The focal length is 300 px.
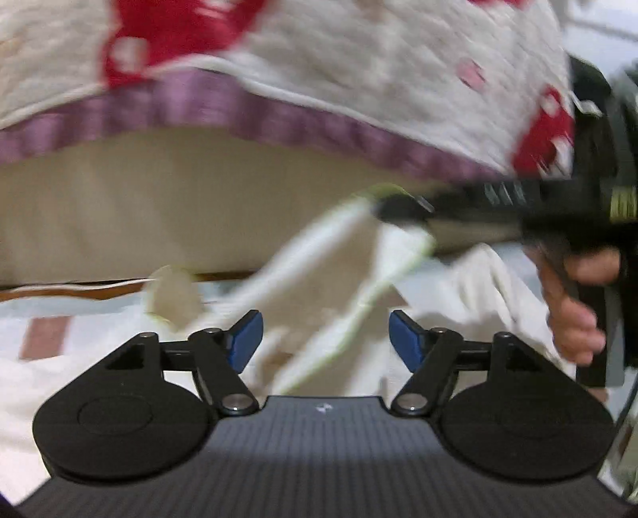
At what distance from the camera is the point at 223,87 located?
0.203 meters

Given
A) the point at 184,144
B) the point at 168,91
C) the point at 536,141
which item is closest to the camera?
the point at 168,91

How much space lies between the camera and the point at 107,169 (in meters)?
0.253

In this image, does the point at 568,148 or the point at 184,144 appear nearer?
the point at 184,144

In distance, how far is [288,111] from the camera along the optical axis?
0.272 metres

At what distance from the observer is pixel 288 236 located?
37.6 cm

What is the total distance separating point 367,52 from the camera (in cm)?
26.6

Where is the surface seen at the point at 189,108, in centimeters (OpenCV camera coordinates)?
(-10.8, -12.3, 20.1)

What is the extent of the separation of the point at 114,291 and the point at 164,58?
281 millimetres

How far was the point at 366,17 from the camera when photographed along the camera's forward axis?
0.243 meters

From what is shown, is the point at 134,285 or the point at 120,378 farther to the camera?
the point at 134,285

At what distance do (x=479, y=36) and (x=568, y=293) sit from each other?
1.159ft

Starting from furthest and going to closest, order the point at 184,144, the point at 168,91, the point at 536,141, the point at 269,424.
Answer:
1. the point at 536,141
2. the point at 184,144
3. the point at 168,91
4. the point at 269,424

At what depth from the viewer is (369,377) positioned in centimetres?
26.8

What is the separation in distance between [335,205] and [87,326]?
33.9cm

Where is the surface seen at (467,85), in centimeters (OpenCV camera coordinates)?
(18.6, -22.9, 31.0)

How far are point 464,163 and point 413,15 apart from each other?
0.201 meters

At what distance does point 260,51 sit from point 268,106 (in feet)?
0.196

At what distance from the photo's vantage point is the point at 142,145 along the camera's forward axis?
0.256m

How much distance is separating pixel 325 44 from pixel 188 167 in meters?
0.195

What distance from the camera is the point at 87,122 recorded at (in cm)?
20.9

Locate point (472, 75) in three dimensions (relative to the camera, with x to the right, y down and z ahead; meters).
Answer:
(0.193, -0.245, 0.304)
